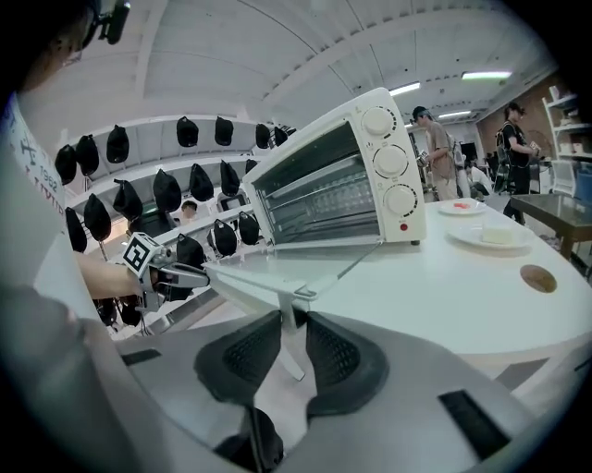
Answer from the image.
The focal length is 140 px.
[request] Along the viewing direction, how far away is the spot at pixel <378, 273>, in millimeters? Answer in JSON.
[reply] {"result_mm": 170}
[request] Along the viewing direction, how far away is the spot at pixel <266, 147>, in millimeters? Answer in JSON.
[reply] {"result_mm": 1249}
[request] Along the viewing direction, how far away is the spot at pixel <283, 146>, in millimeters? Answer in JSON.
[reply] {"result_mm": 272}
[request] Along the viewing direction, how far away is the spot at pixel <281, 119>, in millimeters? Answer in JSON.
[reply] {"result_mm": 2213}
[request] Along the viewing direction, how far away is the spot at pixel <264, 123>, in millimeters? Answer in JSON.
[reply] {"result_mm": 1172}
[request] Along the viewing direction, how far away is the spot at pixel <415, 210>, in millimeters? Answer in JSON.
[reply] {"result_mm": 173}
